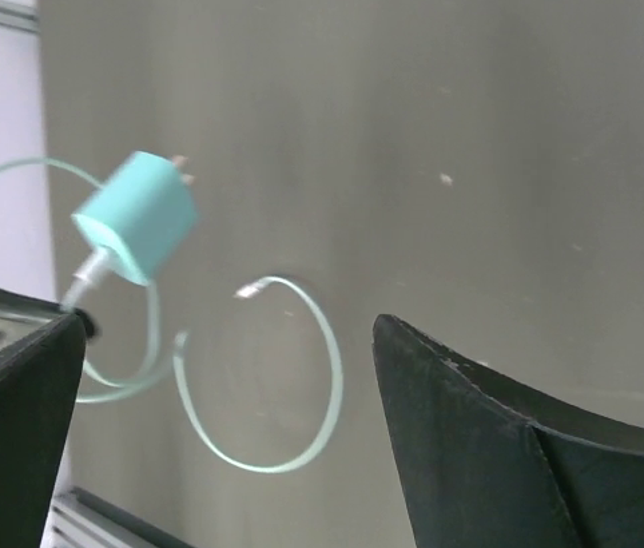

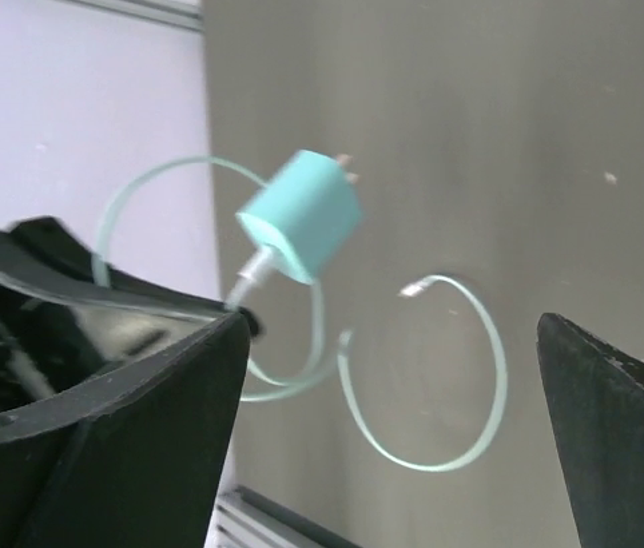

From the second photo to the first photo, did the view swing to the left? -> no
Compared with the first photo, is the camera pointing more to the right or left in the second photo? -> left
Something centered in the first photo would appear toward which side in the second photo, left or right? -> right
